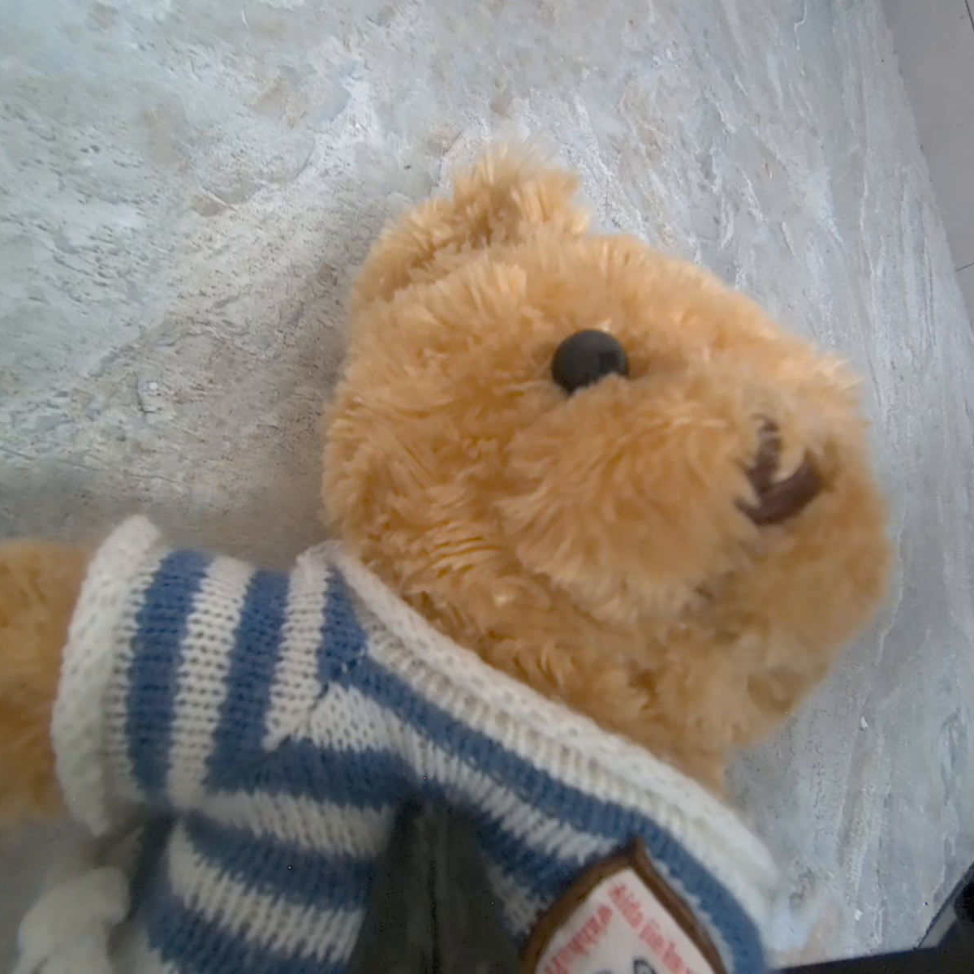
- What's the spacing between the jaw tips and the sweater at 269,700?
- It's 3.5 cm.
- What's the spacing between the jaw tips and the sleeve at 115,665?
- It's 5.6 cm.
